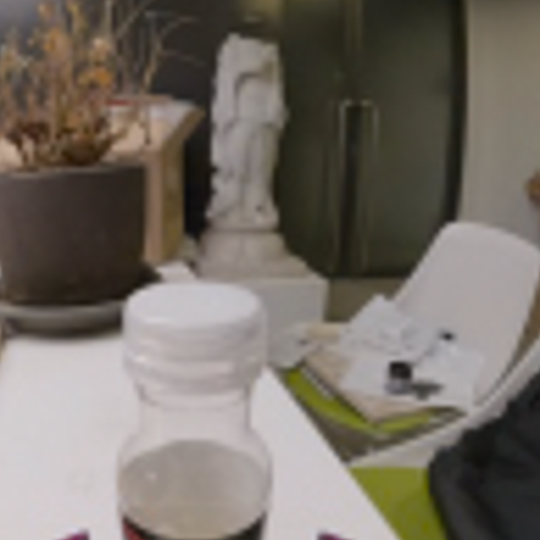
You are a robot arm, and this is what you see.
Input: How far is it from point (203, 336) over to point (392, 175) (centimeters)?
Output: 374.7 cm.
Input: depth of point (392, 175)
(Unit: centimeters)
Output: 365.7 cm.
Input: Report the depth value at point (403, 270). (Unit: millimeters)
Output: 3939 mm.
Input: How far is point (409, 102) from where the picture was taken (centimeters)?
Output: 356.0 cm.
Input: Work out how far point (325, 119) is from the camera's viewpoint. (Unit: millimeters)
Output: 3312 mm.
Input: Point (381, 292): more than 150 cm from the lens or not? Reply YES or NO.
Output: YES.
